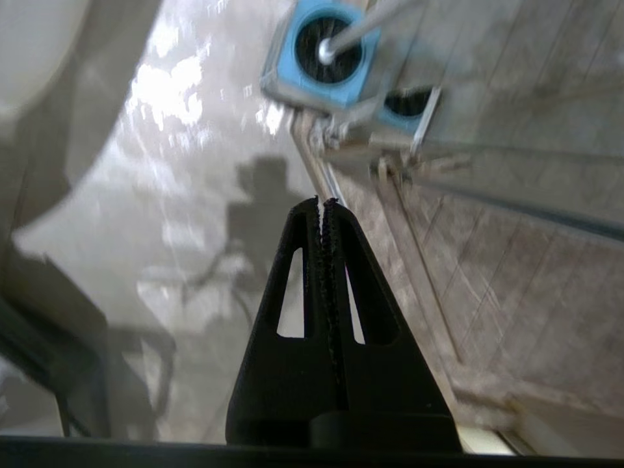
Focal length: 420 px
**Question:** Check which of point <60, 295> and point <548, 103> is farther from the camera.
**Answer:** I'd go with point <548, 103>.

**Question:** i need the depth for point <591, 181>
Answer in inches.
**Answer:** The camera is 30 inches from point <591, 181>.

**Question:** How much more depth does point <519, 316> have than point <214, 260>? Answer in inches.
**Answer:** The gap is 6 inches.

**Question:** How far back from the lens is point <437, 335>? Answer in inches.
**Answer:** It's 29 inches away.

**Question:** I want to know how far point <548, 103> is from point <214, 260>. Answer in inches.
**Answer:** About 24 inches.

